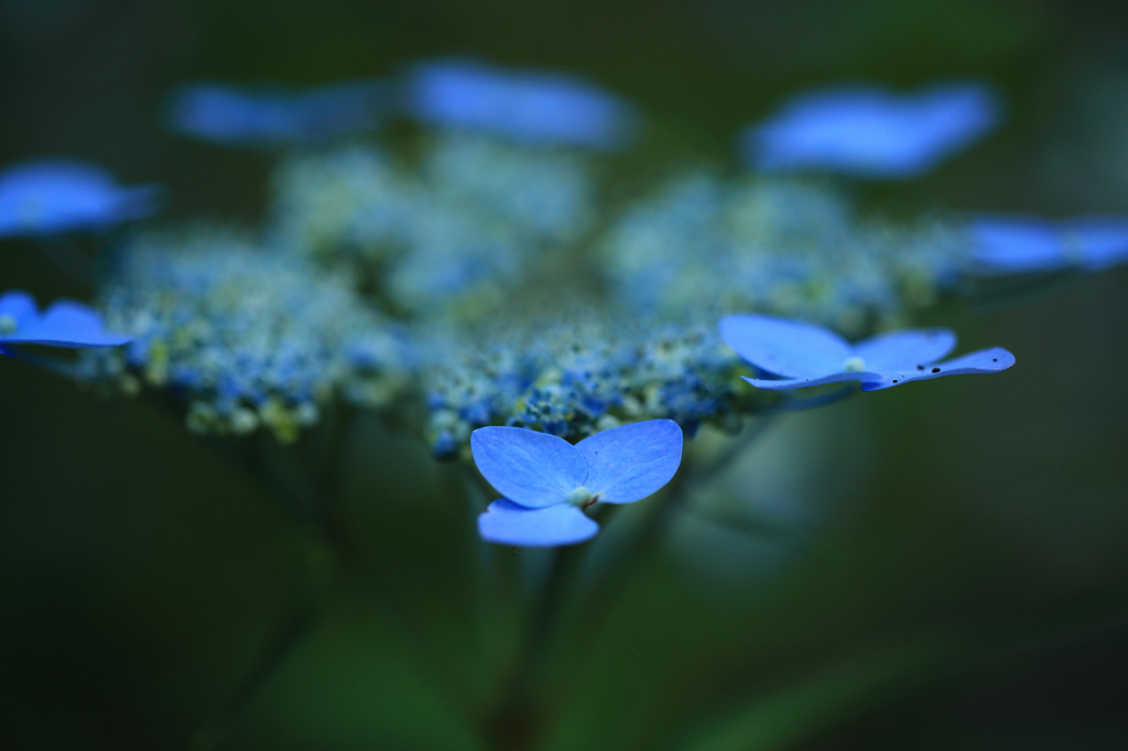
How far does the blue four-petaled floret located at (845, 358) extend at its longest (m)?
0.027 meters
